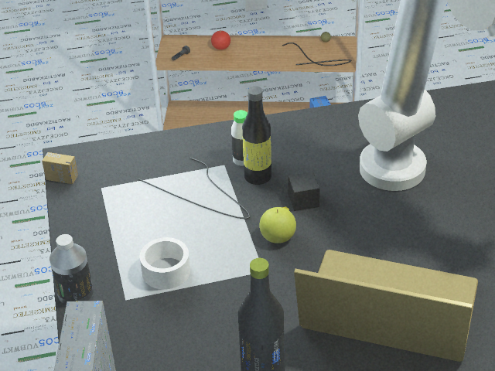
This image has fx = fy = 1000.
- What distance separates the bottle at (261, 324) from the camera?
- The camera sees the bottle at (261, 324) at a depth of 1.62 metres.
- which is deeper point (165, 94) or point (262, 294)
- In this photo, of point (165, 94) and point (262, 294), the more distant one is point (165, 94).
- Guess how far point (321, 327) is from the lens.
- Looking through the camera, point (321, 327) is about 1.84 metres away.
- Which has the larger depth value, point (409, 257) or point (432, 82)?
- Of the pair point (409, 257) and point (432, 82), the one farther out is point (432, 82).
